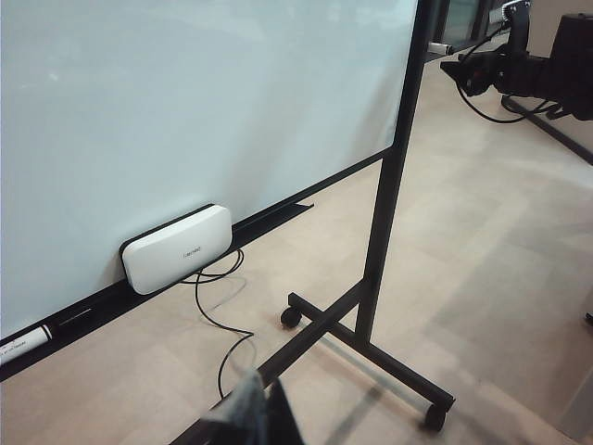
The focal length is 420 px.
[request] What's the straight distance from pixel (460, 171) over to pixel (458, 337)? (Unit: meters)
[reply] 1.25
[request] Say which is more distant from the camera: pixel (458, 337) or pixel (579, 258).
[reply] pixel (579, 258)
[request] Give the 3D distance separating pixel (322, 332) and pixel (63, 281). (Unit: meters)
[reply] 0.58
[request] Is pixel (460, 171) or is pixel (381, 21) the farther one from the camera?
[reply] pixel (460, 171)
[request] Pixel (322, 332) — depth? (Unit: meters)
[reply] 0.88
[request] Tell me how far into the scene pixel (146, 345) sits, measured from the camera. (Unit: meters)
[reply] 1.23
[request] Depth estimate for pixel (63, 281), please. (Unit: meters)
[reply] 0.40
